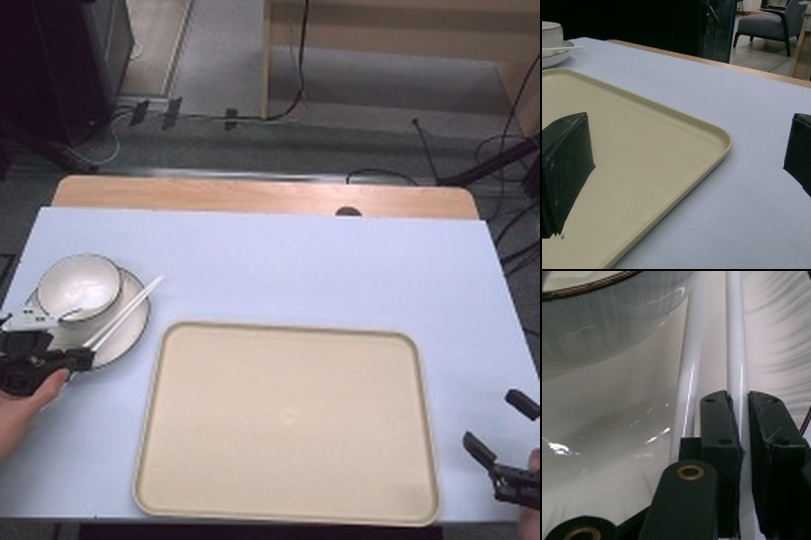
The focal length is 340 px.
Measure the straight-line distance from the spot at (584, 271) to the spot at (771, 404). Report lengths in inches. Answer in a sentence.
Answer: The actual distance between the spot at (584, 271) and the spot at (771, 404) is close to 4.6 in.
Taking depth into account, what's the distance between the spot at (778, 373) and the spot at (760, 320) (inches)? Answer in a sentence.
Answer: Going straight from the spot at (778, 373) to the spot at (760, 320) covers 1.1 in.
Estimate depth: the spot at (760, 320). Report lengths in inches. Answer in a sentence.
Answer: The z-distance from the camera to the spot at (760, 320) is 5.8 in.
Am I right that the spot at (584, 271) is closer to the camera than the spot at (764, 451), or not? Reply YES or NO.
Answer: NO
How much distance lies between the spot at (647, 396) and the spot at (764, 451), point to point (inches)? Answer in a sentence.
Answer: The 3D distance between the spot at (647, 396) and the spot at (764, 451) comes to 3.0 in.
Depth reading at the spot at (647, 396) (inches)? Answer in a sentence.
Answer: The distance from the camera to the spot at (647, 396) is 5.7 in.
